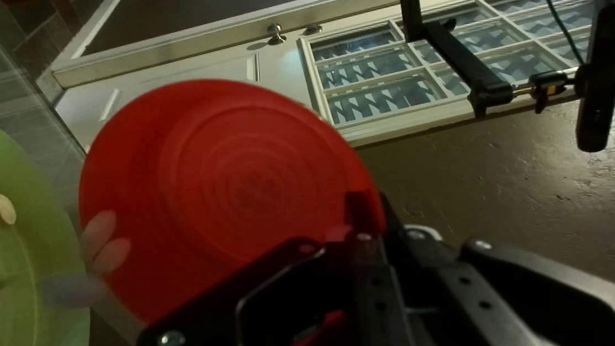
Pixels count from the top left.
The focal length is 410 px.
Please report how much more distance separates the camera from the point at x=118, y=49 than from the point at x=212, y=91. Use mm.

1475

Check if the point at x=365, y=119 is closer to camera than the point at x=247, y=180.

Nope.

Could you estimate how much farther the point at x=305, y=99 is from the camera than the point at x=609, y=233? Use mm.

583

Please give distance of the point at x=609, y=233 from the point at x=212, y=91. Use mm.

608

